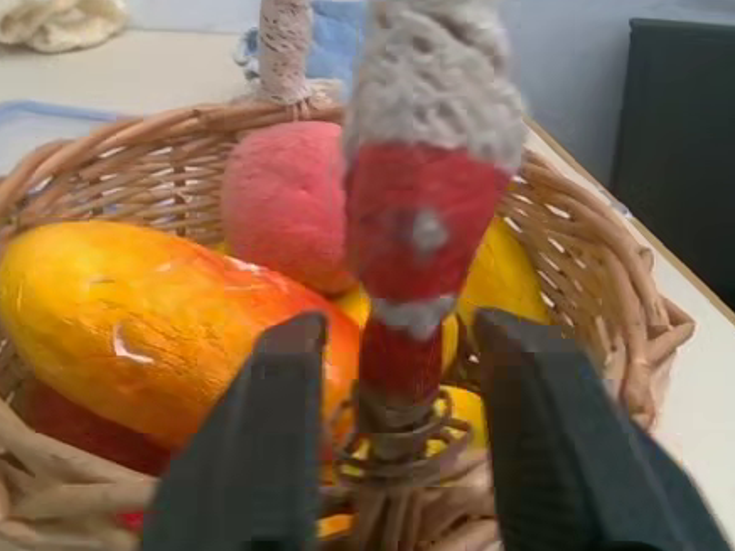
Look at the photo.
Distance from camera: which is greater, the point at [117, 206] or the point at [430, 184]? the point at [117, 206]
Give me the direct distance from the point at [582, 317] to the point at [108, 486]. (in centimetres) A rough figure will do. roughly 14 centimeters
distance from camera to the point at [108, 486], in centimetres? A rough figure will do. roughly 10 centimeters
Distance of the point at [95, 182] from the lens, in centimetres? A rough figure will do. roughly 22 centimeters
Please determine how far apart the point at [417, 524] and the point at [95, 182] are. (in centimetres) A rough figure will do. roughly 17 centimeters
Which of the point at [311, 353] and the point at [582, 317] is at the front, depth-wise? the point at [311, 353]
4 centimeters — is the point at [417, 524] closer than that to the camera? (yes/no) no
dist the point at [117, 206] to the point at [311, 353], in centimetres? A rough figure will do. roughly 17 centimeters
